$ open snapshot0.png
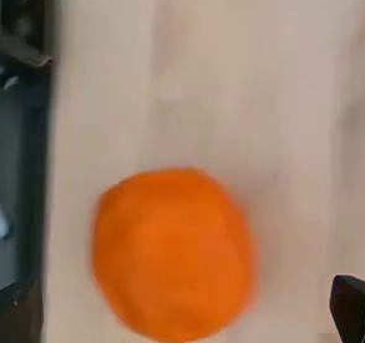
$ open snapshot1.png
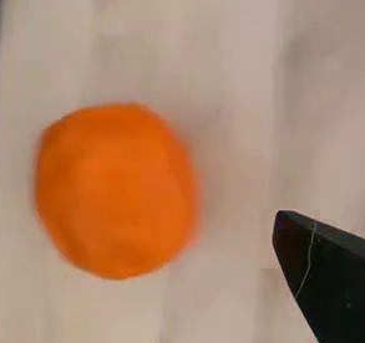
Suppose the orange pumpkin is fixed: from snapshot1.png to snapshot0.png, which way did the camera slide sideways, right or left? left
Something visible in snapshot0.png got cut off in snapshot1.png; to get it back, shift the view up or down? up
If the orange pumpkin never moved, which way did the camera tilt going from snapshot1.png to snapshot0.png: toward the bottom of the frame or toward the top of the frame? toward the top of the frame
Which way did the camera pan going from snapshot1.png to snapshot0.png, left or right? left
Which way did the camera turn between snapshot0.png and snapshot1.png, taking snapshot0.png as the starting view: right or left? right
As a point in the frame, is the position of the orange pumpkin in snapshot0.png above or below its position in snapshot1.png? below
